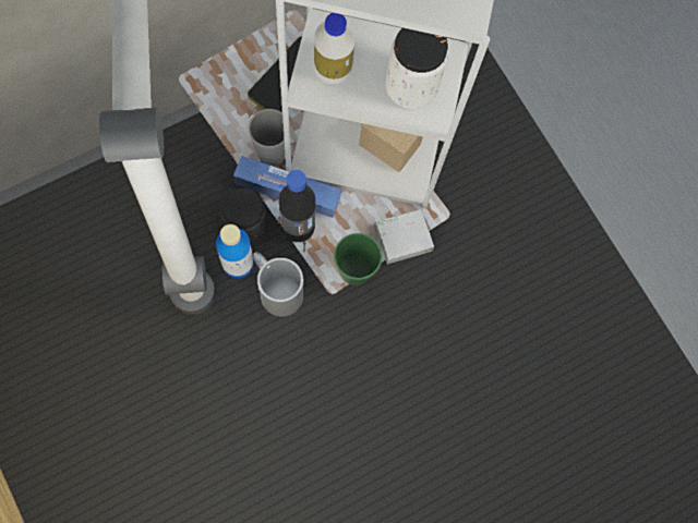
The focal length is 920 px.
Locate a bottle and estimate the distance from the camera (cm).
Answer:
(297, 208), 145.2 cm

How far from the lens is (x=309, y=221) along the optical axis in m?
1.514

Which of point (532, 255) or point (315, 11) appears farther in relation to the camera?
point (532, 255)

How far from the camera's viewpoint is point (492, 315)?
1584 millimetres

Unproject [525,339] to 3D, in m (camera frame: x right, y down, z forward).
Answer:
(0.303, 0.134, 1.575)

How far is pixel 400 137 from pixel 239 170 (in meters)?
0.284

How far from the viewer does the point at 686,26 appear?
246.5 cm

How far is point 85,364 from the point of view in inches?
60.28

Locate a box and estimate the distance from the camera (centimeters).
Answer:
(276, 179), 158.6 centimeters

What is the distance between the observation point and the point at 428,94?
1310 mm

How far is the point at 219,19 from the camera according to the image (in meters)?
2.053

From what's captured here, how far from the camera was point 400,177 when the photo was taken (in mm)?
1630

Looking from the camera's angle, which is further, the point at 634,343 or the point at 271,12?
the point at 271,12

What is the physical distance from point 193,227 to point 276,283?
0.179 meters

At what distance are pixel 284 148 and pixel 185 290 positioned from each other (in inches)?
12.18

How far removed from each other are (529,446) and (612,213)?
0.965m

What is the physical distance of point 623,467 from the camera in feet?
4.995

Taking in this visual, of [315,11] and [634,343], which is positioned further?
[634,343]

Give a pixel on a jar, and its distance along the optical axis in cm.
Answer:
(416, 68), 123.5 cm

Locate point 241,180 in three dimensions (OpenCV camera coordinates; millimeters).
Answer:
(-187, -141, 1593)
